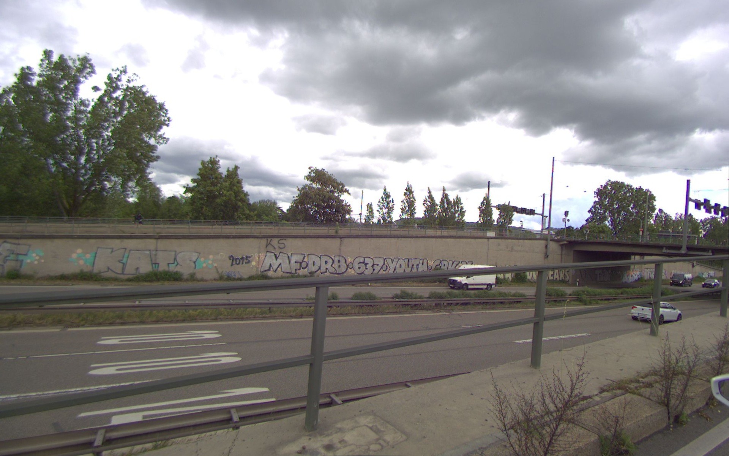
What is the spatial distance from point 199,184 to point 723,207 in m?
72.5

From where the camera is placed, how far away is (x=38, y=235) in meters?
25.7

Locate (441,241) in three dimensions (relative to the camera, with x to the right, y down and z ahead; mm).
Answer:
(8856, 1210, 44981)

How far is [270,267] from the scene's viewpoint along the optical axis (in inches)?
1338

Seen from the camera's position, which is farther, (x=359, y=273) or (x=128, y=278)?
(x=359, y=273)

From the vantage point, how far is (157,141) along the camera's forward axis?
42.3m

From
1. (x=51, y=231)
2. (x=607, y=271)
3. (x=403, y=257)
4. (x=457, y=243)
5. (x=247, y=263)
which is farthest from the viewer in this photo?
(x=607, y=271)

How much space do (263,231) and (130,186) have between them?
1653cm

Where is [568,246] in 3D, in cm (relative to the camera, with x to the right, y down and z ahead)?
(3217, 239, 5975)

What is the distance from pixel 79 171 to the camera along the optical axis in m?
36.4

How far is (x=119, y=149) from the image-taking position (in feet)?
118

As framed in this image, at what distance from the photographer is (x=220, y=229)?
37746 millimetres

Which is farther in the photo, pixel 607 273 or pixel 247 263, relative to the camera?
pixel 607 273

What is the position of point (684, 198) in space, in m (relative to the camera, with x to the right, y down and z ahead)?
(39.42, -3.88, 46.52)

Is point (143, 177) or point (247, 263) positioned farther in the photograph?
point (143, 177)

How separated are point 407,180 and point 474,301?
32.1 meters

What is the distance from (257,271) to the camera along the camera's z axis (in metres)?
33.2

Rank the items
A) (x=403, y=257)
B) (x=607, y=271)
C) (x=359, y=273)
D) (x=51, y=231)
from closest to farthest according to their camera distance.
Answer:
1. (x=51, y=231)
2. (x=359, y=273)
3. (x=403, y=257)
4. (x=607, y=271)

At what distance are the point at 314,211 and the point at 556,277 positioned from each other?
37.8m

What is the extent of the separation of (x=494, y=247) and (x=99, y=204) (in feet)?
155

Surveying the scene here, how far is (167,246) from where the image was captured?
97.3 feet

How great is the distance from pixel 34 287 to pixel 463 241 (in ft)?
132

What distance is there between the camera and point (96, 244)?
89.6 feet
